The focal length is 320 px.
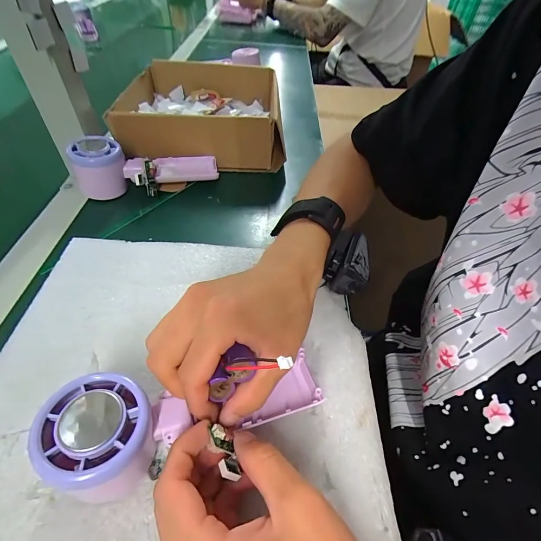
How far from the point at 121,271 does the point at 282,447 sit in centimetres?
20.9

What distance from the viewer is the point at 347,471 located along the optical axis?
0.199m

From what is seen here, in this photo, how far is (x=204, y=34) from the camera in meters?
0.892

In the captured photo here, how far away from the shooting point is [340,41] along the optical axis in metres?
1.157

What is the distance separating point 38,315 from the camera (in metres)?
0.262

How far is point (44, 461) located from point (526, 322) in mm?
276

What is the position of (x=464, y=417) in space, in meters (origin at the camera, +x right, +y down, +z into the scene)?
(0.136, 0.103, 0.221)

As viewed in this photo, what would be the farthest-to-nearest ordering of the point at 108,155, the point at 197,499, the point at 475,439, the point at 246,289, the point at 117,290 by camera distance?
the point at 108,155, the point at 117,290, the point at 475,439, the point at 246,289, the point at 197,499

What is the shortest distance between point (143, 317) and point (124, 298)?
0.028 m

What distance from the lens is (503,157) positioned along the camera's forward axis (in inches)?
7.80

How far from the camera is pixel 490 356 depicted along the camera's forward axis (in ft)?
0.696

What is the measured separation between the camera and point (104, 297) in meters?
0.279

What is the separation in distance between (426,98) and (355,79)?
980mm

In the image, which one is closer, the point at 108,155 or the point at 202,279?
the point at 202,279

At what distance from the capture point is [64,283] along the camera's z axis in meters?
0.283

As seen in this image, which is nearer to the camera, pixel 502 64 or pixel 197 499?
pixel 197 499

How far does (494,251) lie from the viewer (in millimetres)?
210

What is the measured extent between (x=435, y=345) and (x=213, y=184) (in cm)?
30.5

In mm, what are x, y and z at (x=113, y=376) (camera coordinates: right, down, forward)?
(-91, 61, 183)

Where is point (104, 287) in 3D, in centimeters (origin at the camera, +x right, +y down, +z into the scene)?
(-15.1, 1.5, 28.6)

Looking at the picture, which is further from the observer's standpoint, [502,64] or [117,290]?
[117,290]

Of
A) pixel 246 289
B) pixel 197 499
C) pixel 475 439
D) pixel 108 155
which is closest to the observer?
pixel 197 499

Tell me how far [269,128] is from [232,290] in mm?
276
